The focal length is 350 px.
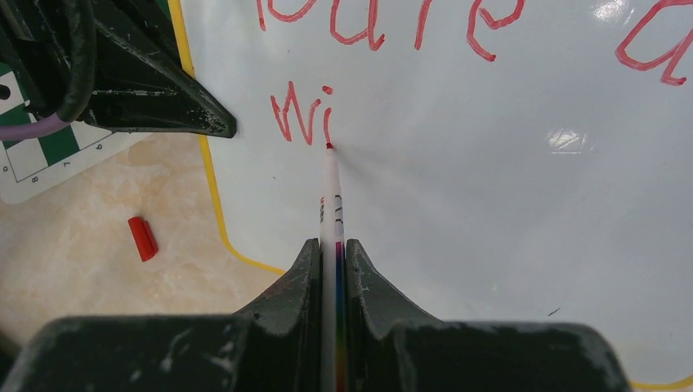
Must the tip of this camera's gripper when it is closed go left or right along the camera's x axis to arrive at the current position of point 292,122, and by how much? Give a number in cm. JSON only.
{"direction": "left", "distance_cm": 2.6}

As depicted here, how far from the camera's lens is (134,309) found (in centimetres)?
32.9

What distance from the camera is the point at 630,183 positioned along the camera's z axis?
158 millimetres

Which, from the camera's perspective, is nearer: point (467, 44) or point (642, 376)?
point (467, 44)

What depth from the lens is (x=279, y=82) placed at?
178mm

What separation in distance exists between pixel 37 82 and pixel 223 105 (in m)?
0.093

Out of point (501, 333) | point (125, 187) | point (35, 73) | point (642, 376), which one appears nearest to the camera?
point (501, 333)

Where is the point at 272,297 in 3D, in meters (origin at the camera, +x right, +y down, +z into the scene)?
(-0.018, 0.024, 0.084)

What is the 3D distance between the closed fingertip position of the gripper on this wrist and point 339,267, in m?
0.034

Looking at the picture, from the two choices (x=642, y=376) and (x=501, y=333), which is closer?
(x=501, y=333)

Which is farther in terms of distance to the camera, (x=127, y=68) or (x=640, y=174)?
(x=127, y=68)

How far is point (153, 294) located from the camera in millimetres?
329

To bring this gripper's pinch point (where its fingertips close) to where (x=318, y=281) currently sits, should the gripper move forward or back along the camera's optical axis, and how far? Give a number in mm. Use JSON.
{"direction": "back", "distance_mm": 50}

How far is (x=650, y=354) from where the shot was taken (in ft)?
0.732

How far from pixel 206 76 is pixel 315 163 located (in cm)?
7.5

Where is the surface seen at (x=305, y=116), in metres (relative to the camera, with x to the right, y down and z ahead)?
(-0.022, -0.043, 0.187)

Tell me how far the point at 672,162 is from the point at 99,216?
42.6cm

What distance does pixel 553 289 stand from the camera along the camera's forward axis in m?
0.213

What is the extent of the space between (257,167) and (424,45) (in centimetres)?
12.5

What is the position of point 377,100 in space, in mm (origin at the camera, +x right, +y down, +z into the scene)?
(15, -47, 169)

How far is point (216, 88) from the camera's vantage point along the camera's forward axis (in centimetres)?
19.2

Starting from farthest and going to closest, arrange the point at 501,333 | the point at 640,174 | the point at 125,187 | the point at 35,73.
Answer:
the point at 125,187 > the point at 35,73 > the point at 640,174 > the point at 501,333

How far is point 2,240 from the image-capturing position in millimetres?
349

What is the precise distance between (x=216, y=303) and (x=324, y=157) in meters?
0.202

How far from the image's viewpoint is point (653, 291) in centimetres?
19.2

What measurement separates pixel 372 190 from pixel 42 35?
0.181 meters

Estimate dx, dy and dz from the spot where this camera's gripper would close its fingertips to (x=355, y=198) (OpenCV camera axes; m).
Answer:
(0.009, -0.021, 0.065)
